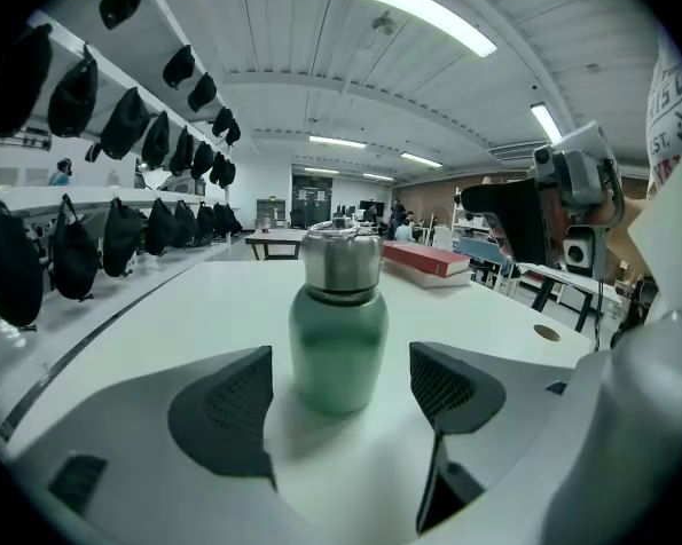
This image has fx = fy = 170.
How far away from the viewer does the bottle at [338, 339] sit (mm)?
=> 92 mm
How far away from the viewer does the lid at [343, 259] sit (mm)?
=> 86 mm
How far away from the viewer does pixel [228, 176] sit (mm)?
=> 1188 mm
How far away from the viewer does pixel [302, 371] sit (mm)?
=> 110 mm
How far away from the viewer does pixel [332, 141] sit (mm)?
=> 3014 mm
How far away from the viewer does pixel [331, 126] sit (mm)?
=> 2941 mm
